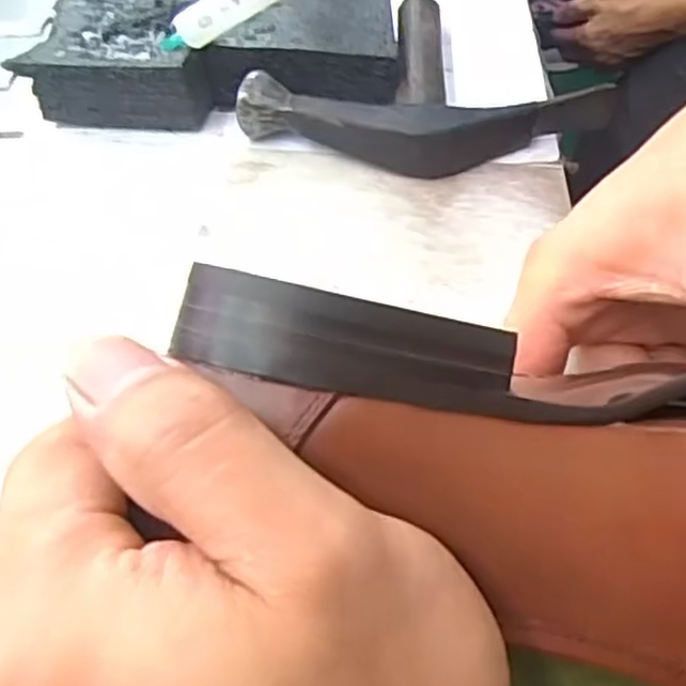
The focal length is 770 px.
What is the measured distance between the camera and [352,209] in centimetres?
32.8

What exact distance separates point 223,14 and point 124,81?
5.6cm

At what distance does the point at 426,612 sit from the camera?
135 millimetres

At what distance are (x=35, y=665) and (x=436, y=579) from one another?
64 mm

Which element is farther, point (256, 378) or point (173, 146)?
point (173, 146)

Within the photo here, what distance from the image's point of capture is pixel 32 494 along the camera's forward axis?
0.15 metres

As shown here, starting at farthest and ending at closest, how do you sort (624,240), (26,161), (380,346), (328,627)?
(26,161), (624,240), (380,346), (328,627)

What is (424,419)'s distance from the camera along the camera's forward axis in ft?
0.52

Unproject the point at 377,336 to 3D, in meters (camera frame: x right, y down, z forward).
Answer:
(0.007, -0.002, 0.157)

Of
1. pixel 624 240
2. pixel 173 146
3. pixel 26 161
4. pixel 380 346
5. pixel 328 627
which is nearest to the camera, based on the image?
pixel 328 627

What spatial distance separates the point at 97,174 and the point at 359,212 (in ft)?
0.41

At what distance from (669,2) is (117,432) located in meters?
0.75

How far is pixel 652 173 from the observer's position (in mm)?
220

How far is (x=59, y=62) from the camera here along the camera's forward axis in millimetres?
348

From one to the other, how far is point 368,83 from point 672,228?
19.0 cm

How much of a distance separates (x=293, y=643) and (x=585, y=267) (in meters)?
0.15

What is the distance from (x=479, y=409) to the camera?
160mm

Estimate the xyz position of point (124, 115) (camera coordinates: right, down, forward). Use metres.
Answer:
(-0.100, -0.106, 0.363)

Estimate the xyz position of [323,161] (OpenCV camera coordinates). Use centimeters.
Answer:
(-0.9, -8.3, 34.9)

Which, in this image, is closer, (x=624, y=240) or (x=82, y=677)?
(x=82, y=677)

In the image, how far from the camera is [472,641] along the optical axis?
14.0 centimetres

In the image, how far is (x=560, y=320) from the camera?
0.752 ft

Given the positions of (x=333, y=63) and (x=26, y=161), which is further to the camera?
(x=26, y=161)
